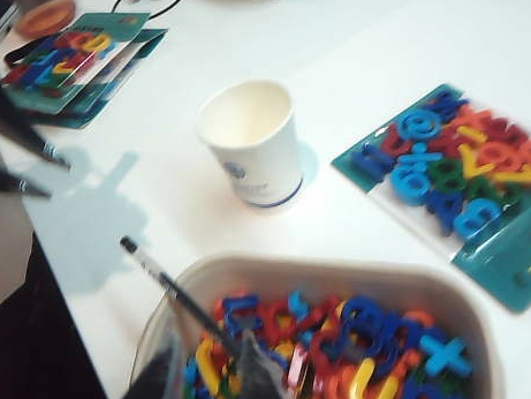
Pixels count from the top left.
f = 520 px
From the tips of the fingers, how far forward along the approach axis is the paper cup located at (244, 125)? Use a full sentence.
The fingertips would draw even with the paper cup located at (244, 125) after a forward move of 11.8 in.
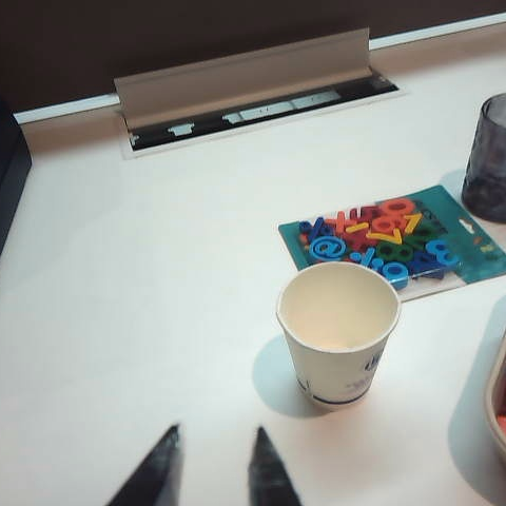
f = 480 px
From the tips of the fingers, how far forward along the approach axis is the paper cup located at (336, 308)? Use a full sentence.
The fingertips would draw even with the paper cup located at (336, 308) after a forward move of 8.5 in.
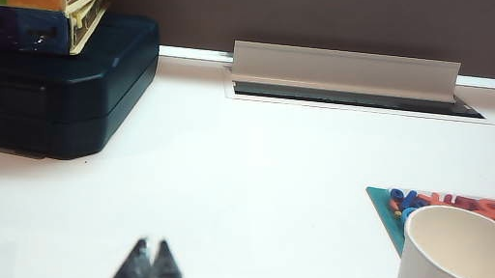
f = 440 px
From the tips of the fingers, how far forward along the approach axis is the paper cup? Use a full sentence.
The fingertips would draw even with the paper cup after a forward move of 3.7 in.
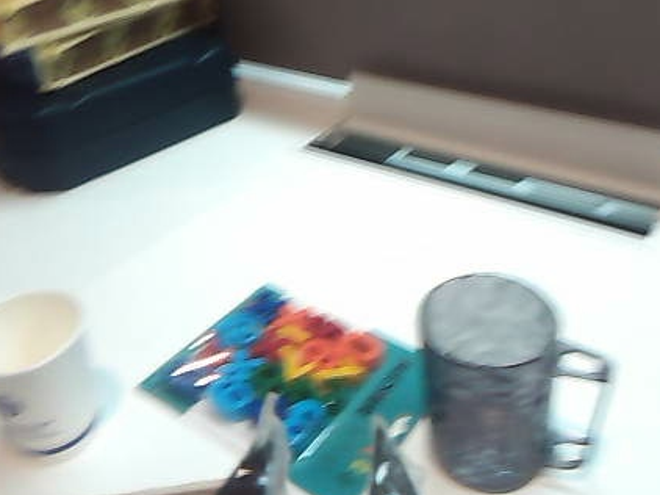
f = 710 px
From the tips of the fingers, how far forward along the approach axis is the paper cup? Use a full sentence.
The fingertips would draw even with the paper cup after a forward move of 10.0 in.
